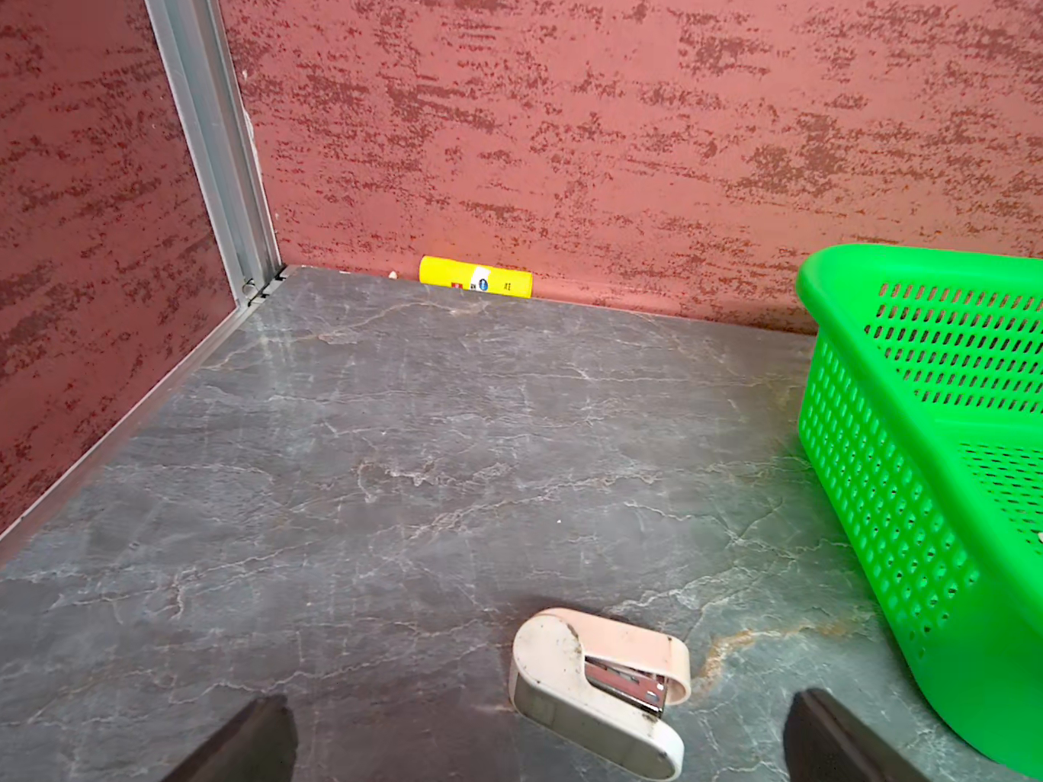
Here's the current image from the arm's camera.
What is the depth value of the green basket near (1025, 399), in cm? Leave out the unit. 33.0
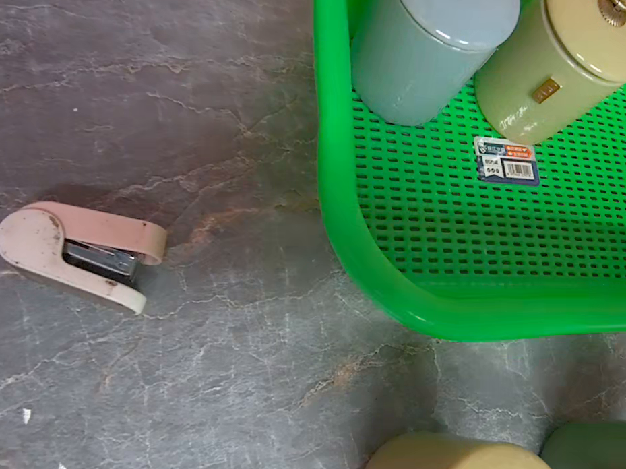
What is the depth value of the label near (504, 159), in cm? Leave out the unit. 34.6
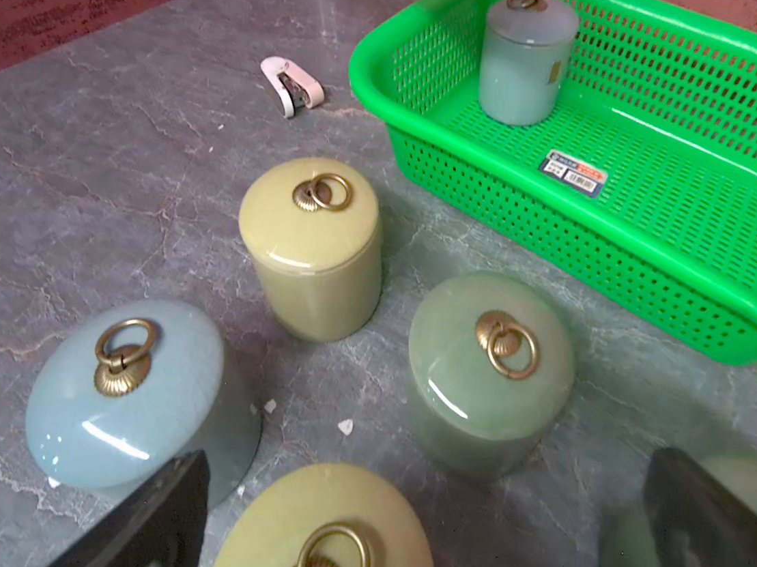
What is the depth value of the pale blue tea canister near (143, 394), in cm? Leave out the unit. 19.3
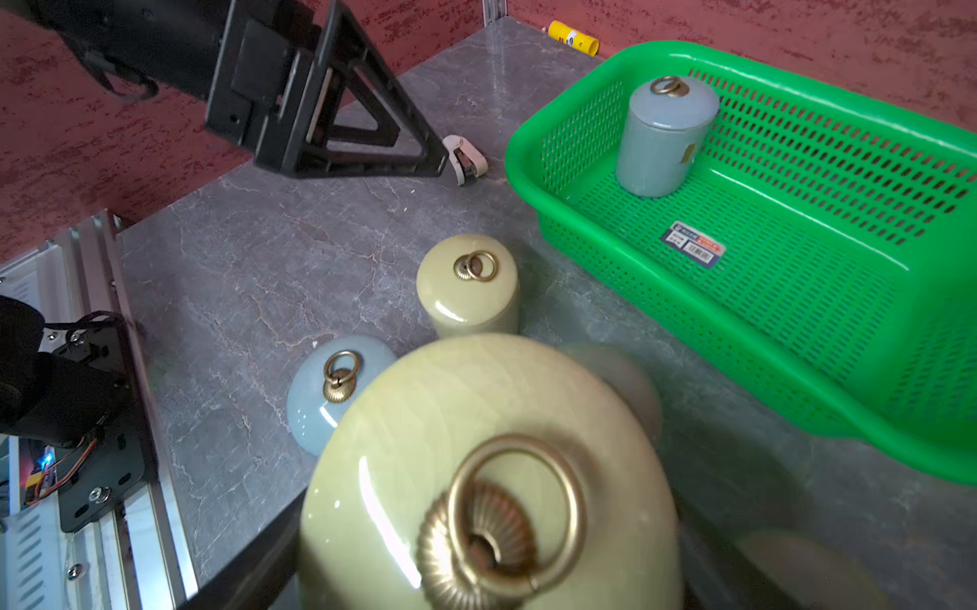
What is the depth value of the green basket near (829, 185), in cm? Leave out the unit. 32.9
